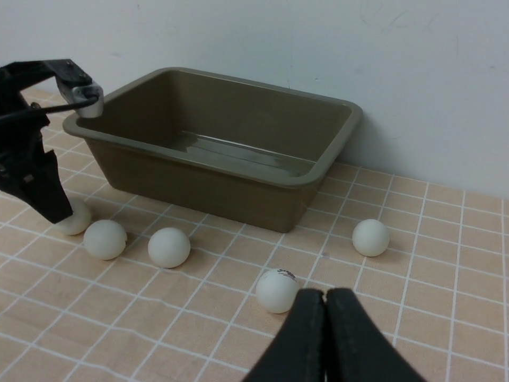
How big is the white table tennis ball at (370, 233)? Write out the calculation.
Physical size: about 4.0 cm
Endpoints: (370, 219), (370, 256)
Size in the image = 256 - 219 = 37 px
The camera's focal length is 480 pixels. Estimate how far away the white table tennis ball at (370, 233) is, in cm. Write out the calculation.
Depth = focal length * physical size / size in the image = 480 * 4.0 / 37 = 51.9 cm
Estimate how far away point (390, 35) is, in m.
0.58
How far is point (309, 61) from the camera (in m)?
0.64
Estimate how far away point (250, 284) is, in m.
0.48
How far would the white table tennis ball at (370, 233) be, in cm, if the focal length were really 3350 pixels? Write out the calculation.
Depth = focal length * physical size / size in the image = 3350 * 4.0 / 37 = 362.2 cm
